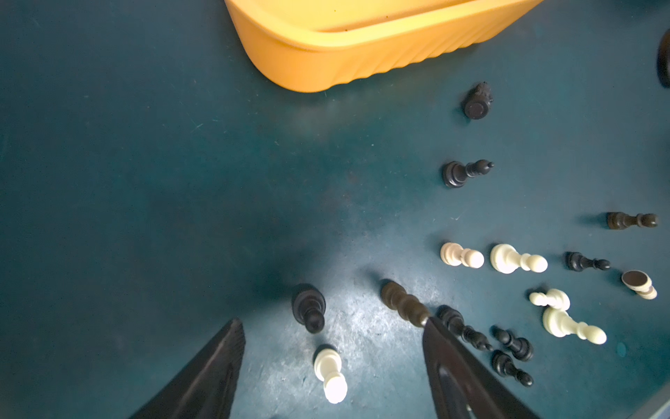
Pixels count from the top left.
whats the distance to the small cream pawn seen at (330, 374) from the gripper fingers
A. 3 centimetres
B. 5 centimetres
C. 2 centimetres
D. 1 centimetre

B

